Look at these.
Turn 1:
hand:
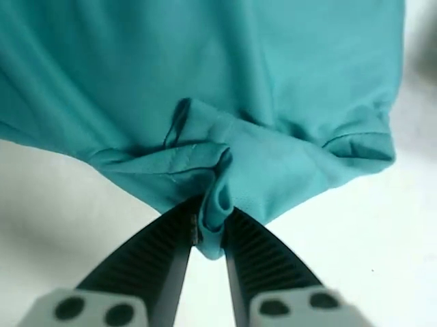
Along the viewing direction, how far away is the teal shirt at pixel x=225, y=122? 5.4 inches
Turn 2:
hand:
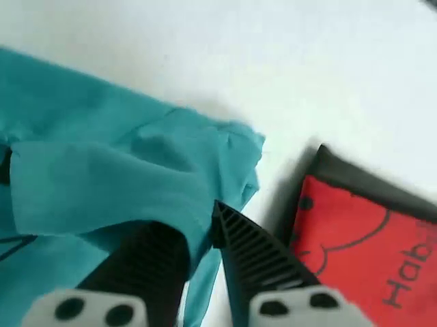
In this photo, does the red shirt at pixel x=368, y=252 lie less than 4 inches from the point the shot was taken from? no
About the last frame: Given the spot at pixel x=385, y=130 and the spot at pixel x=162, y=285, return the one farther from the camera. the spot at pixel x=385, y=130
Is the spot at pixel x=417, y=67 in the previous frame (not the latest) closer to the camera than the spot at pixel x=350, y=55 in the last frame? yes
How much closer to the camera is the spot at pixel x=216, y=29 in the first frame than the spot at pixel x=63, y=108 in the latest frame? 2.6 inches
